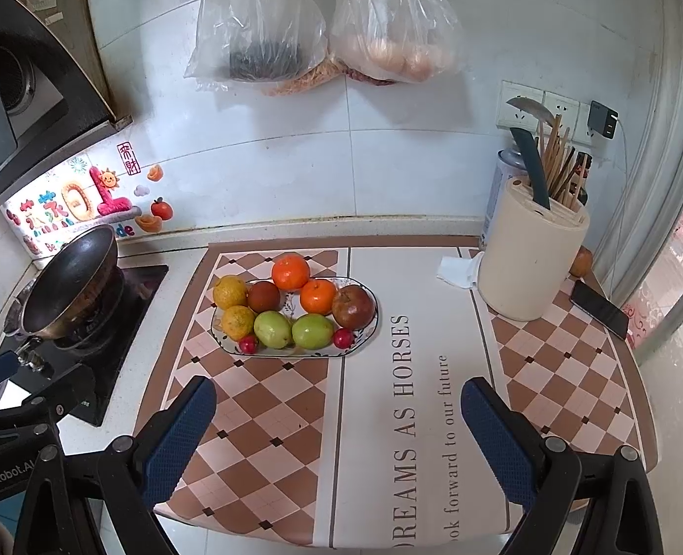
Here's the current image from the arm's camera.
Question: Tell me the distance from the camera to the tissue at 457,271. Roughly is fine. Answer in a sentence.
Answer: The estimated depth of the tissue at 457,271 from the camera is 55 cm.

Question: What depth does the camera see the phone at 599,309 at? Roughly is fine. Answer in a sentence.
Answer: The distance between the lens and the phone at 599,309 is 45 cm.

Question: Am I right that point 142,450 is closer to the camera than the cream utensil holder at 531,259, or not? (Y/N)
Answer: Y.

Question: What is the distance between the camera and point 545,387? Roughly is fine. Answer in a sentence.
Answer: In this image, the depth of point 545,387 is roughly 38 cm.

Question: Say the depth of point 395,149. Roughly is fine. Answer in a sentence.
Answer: In this image, the depth of point 395,149 is roughly 52 cm.

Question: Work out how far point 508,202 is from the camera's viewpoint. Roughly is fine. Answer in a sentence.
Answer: Measured from the camera, point 508,202 is 39 cm away.

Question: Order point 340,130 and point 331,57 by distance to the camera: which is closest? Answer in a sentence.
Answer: When point 340,130 and point 331,57 are compared by distance to the camera, the closer is point 331,57.

